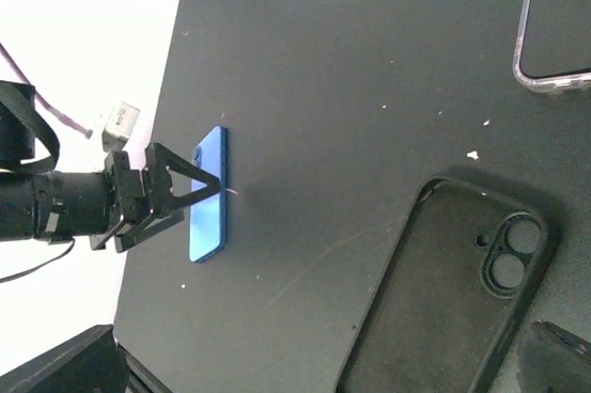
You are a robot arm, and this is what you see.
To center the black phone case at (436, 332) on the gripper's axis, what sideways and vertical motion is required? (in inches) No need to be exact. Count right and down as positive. [2, 3]
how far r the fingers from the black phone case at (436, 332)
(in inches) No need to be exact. 6
